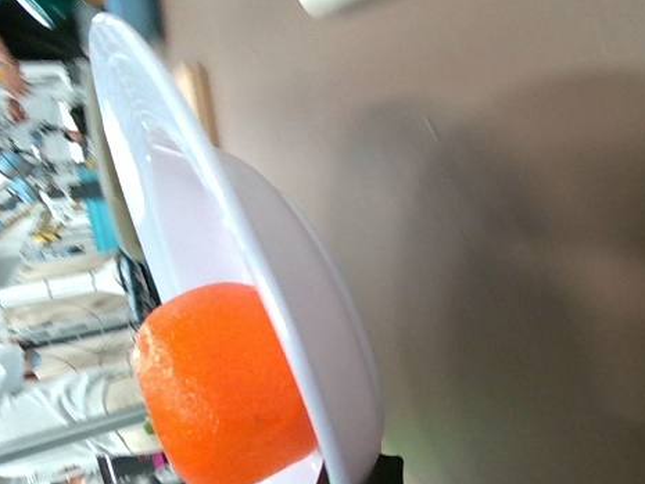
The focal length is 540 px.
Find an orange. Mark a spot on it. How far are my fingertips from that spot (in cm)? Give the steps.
Where the fingertips would meet: pixel (364, 483), depth ≈ 16.4 cm
Orange: pixel (225, 407), depth ≈ 15.0 cm
Forward = object depth - fingertip depth = 15.0 - 16.4 = -1.4 cm
Right of the fingertips ≈ -3.8 cm
Down from the fingertips ≈ -2.6 cm
Straight-line distance = √(forward² + right² + down²) = √((-1.4)² + (-3.8)² + (-2.6)²) = 4.8 cm
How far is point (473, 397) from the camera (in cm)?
25.5
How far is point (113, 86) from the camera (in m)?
0.186
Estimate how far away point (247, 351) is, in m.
0.157
